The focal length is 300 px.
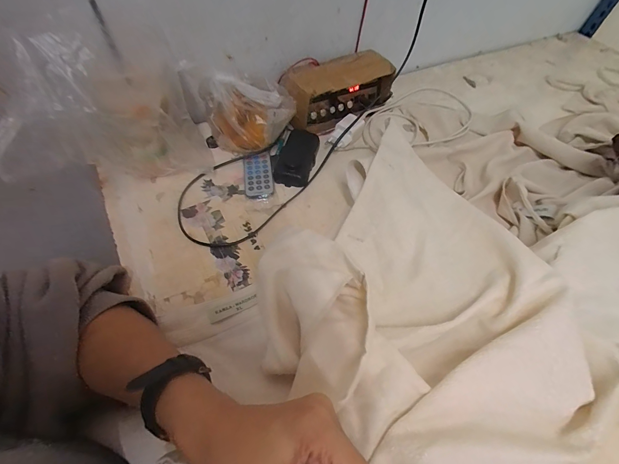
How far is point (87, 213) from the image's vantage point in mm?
486

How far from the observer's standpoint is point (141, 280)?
0.341 m

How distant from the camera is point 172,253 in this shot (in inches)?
14.28

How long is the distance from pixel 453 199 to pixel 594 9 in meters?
0.823

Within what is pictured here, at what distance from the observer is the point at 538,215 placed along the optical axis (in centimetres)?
40.8

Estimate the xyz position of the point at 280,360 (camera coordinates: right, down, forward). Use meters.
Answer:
(-0.026, 0.117, 0.277)

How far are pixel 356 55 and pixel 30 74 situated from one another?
429mm

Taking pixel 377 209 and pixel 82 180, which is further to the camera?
pixel 82 180

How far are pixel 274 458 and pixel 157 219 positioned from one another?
319 millimetres

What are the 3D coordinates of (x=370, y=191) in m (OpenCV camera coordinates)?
(0.075, -0.050, 0.375)

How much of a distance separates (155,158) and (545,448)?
0.495 metres

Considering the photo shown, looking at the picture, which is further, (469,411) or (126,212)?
(126,212)

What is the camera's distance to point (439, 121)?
1.758 ft

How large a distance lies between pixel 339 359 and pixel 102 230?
1.494 feet

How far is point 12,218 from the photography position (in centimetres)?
45.7

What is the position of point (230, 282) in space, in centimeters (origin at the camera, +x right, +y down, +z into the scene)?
(-9.0, 5.8, 34.7)

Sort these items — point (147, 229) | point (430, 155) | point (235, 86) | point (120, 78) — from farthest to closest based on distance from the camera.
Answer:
point (430, 155), point (235, 86), point (147, 229), point (120, 78)

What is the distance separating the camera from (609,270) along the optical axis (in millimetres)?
314

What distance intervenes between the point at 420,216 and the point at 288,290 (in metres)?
0.199

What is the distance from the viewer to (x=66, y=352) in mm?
234

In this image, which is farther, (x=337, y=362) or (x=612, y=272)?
(x=612, y=272)

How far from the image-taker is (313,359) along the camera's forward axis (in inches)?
10.78

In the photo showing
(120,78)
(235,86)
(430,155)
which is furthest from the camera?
(430,155)
